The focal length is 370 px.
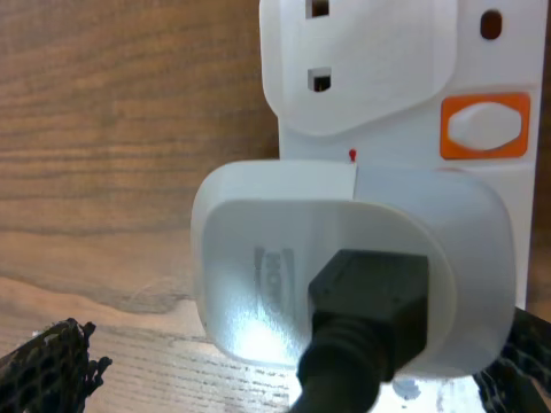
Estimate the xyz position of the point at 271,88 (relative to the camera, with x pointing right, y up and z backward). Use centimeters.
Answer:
(-0.1, 3.2, -10.2)

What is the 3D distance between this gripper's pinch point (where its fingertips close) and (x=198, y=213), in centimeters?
3.6

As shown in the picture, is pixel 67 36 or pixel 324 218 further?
pixel 67 36

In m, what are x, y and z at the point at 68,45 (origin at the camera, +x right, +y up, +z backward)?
(-0.090, 0.070, -0.156)

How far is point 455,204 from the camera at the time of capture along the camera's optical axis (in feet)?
0.231

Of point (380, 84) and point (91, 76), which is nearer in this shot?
point (380, 84)

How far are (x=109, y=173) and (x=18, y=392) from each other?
107mm

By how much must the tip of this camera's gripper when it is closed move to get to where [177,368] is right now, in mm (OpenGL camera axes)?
(-41, -40, -75)

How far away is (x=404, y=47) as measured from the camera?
9.2cm

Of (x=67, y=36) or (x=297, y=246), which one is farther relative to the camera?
(x=67, y=36)

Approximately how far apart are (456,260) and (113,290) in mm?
155

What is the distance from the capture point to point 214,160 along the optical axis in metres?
0.145

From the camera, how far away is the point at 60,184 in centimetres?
17.1

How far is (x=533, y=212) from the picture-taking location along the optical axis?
115mm

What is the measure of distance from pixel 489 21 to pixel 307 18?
4.3cm

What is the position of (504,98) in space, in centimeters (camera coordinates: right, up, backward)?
(5.6, 2.6, -9.2)

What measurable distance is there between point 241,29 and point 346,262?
102 millimetres

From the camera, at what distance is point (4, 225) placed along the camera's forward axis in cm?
18.8

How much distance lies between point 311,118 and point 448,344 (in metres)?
0.063

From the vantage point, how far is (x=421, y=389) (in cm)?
10.8

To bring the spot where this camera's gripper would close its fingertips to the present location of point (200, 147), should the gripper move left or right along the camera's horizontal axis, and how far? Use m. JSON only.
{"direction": "left", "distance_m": 0.025}

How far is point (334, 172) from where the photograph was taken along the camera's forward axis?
0.078m

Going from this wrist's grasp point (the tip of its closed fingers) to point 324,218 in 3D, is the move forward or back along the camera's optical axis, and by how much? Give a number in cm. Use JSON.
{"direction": "back", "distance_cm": 2.0}

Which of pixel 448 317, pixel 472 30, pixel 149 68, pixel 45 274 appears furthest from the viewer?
pixel 45 274

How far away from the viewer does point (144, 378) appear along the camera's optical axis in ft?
0.580

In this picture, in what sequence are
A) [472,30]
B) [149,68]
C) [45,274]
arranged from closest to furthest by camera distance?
[472,30] → [149,68] → [45,274]
